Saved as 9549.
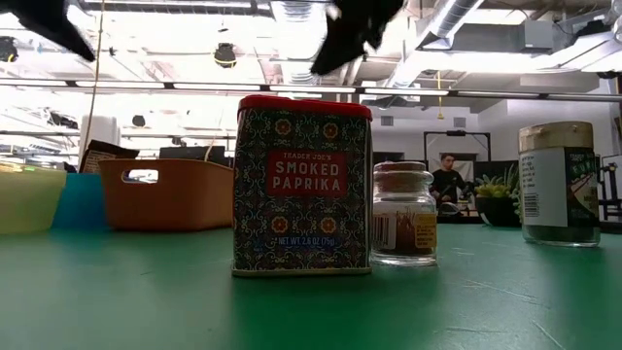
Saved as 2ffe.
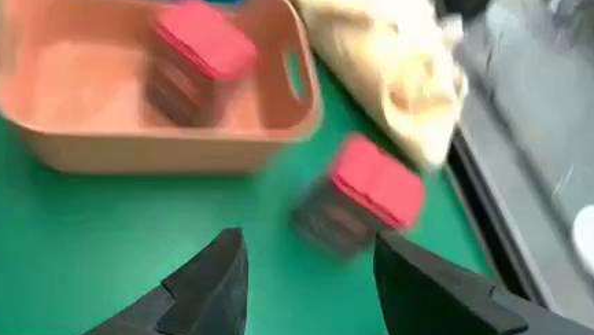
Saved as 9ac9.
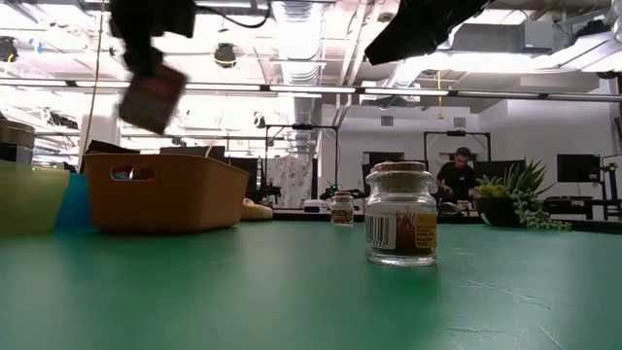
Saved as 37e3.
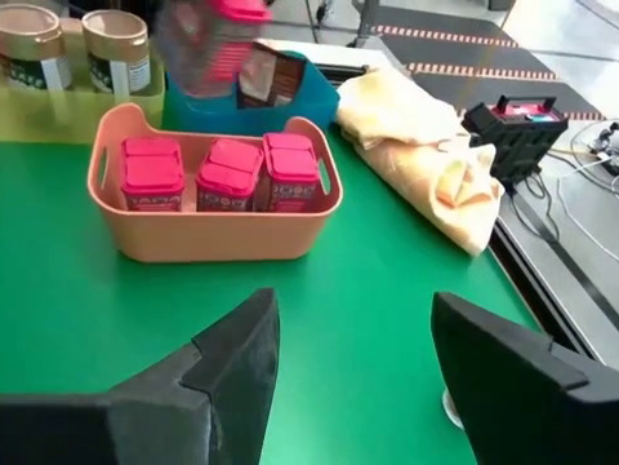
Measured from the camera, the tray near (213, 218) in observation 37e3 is 0.336 m away.
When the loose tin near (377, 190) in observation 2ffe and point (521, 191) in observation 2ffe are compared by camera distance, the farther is point (521, 191) in observation 2ffe.
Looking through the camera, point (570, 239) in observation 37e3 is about 1.962 m away.
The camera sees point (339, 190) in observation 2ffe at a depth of 0.294 m.
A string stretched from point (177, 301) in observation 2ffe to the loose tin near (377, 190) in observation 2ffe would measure 0.242 m.
